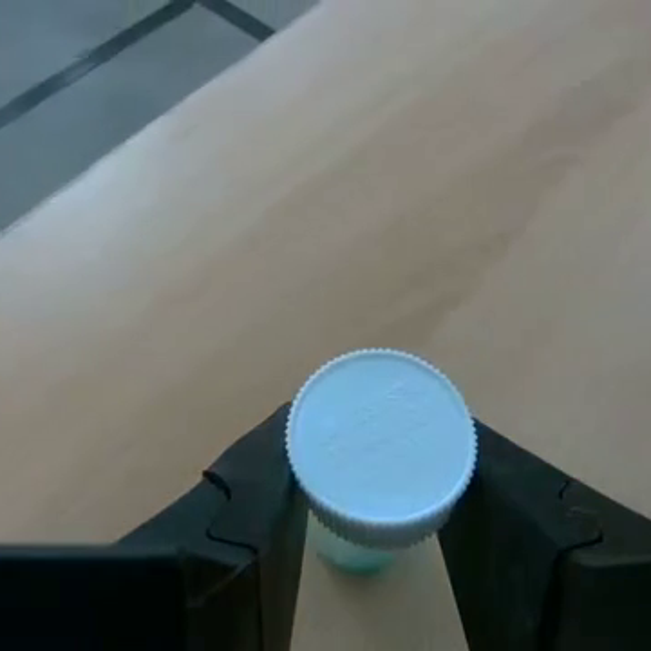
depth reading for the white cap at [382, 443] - 80 mm
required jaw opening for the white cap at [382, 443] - 26 mm
